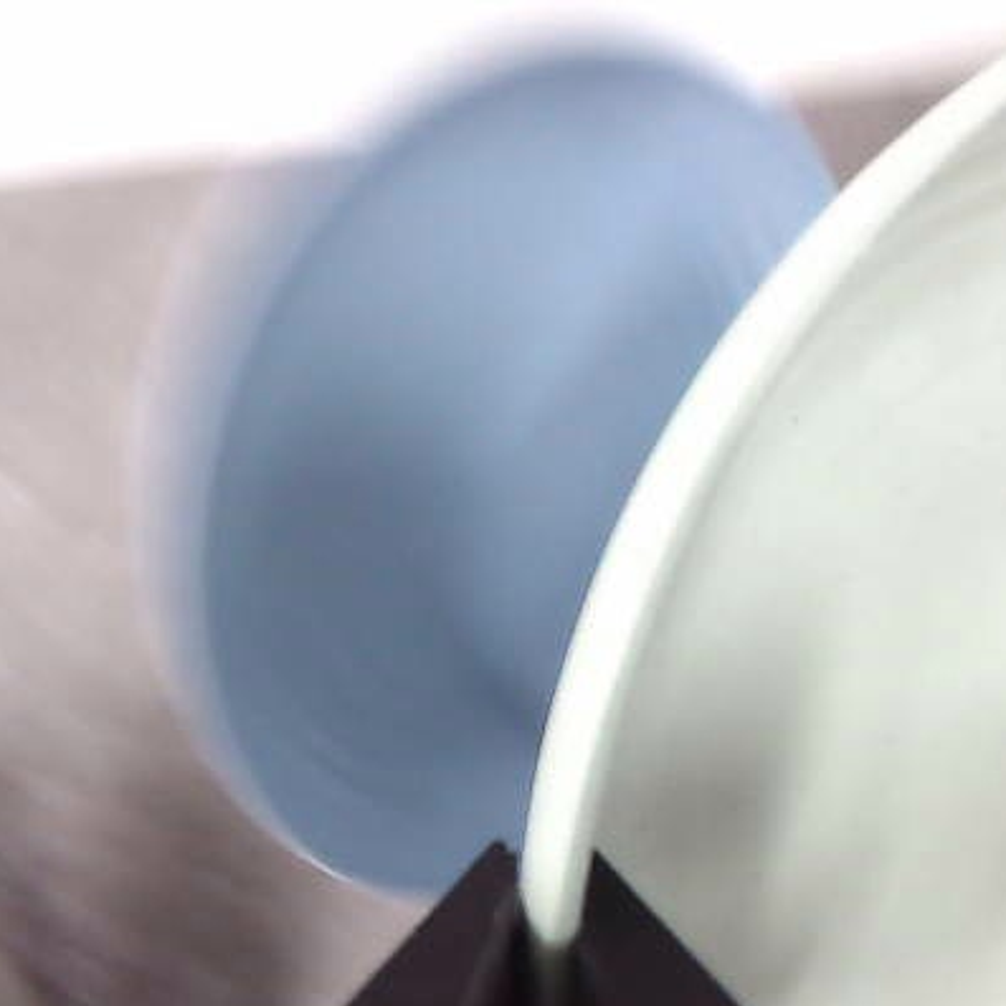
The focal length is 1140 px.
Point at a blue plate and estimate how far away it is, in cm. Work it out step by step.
Location: (421, 424)
Edges: (250, 806), (614, 53)
Span in pixels = sqrt((614 - 250)^2 + (806 - 53)^2) = 836 px
Real span ≈ 17.5 cm
Distance = focal length * real span / span in pixels = 1140 * 17.5 / 836 = 23.9 cm
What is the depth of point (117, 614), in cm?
48.3
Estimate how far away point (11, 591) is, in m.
0.515
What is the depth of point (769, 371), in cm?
9.7
